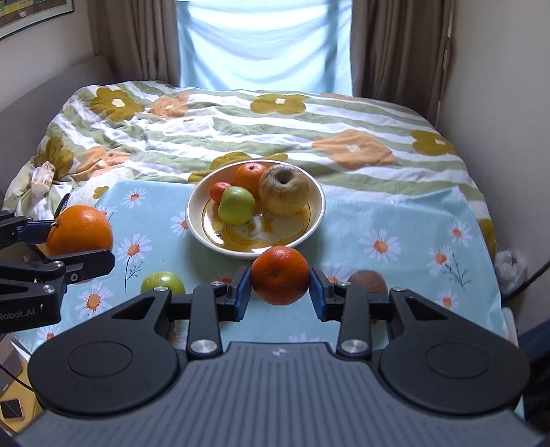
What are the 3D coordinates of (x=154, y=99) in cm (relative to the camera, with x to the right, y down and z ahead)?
(-70.4, -63.6, 124.0)

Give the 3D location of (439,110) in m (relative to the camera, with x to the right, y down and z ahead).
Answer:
(0.930, -0.582, 1.179)

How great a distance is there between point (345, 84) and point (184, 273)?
155.5 centimetres

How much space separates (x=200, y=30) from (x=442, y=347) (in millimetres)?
1799

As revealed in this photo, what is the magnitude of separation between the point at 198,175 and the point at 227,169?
38.5 cm

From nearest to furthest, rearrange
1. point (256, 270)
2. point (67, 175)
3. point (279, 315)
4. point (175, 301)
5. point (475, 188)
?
point (175, 301) → point (256, 270) → point (279, 315) → point (475, 188) → point (67, 175)

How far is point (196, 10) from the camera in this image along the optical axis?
1.184 meters

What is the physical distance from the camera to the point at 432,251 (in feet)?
1.067

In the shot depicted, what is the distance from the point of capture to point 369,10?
0.985 metres

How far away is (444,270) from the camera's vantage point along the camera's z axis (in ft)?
0.984

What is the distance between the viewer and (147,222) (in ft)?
1.245

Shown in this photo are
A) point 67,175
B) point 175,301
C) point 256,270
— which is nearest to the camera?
point 175,301

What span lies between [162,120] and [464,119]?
4.818 ft

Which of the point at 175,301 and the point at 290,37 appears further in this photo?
the point at 290,37

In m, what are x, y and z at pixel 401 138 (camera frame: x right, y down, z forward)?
(0.501, -0.293, 0.924)

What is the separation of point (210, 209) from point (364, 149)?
2.115 feet

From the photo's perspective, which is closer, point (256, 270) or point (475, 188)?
point (256, 270)

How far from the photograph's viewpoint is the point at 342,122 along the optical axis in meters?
0.999

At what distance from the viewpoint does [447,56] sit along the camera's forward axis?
94.1 cm

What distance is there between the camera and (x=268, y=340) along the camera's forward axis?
25.1cm

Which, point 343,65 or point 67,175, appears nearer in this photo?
point 67,175

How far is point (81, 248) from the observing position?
12.7 cm

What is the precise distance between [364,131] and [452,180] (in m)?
0.400
